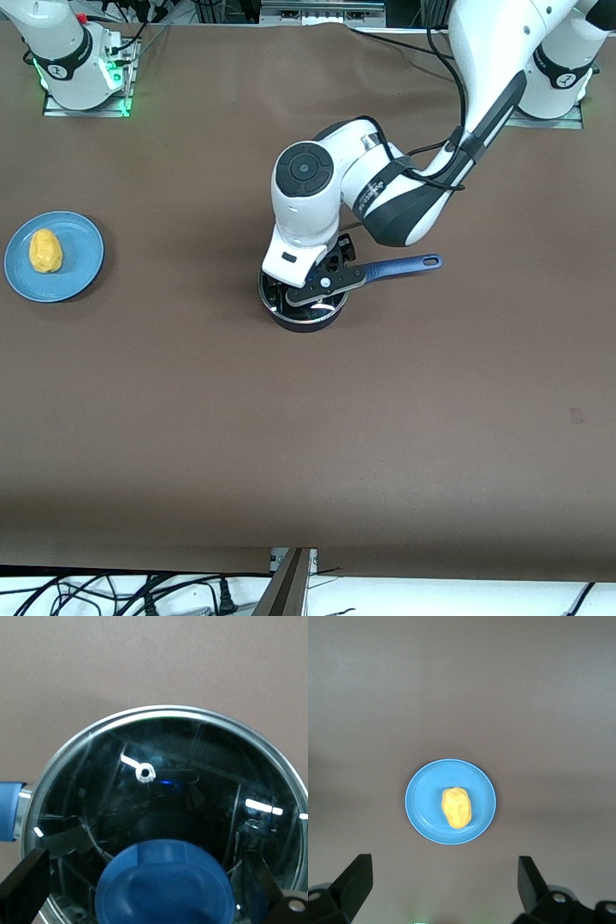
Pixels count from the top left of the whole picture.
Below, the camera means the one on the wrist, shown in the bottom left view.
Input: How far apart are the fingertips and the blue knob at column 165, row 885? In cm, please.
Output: 3.0
